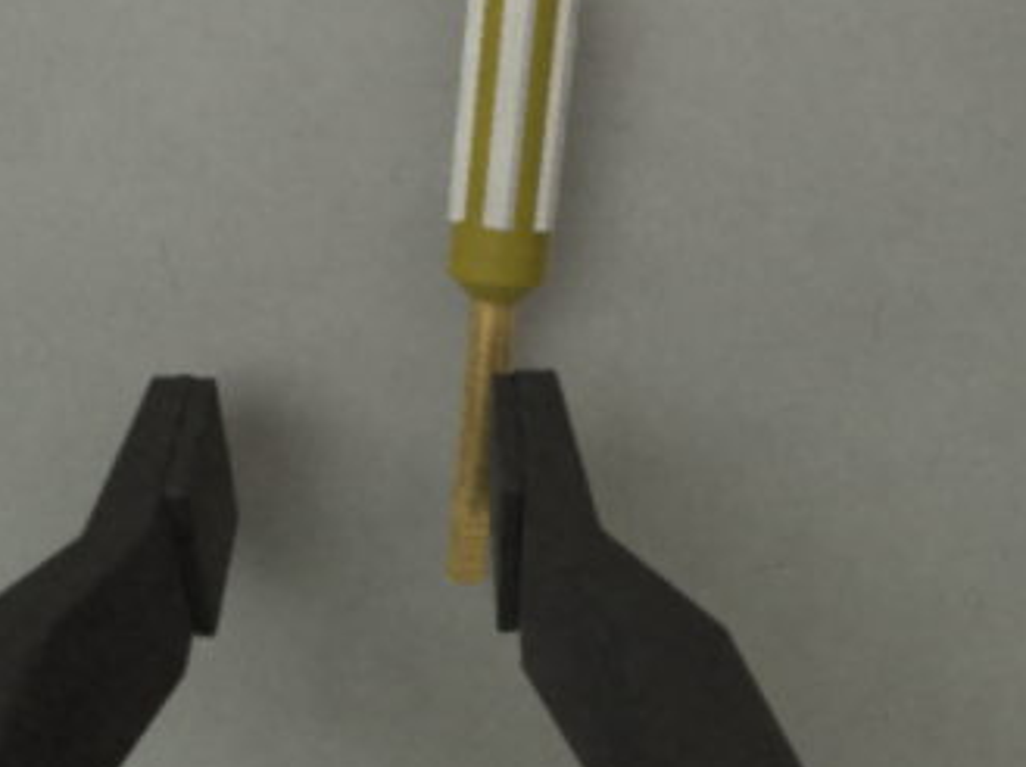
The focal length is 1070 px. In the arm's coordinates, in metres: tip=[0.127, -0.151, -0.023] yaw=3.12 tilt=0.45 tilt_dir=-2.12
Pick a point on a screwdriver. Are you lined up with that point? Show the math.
Screwdriver: pixel (503, 182)
Spot straight below the gripper: (345, 417)
Offset right in the image: about 0.017 m
Offset up in the image: about 0.032 m
Image right, in the arm's axes = (cos(yaw), sin(yaw)) = (cos(3.12), sin(3.12)) = (-1.000, 0.022)
Image up, in the arm's axes = (-sin(yaw), cos(yaw)) = (-0.022, -1.000)
Move = offset right * image right + offset up * image up = 0.017 * (-1.000, 0.022) + 0.032 * (-0.022, -1.000) = (-0.018, -0.032) m
Target = tip + move = (0.127, -0.151) + (-0.018, -0.032) = (0.109, -0.183) m
Distance to move = sqrt((-0.018)^2 + (-0.032)^2) = 0.037 m
Lined up (within 0.02 m)? 0.037 >= 0.02, so no
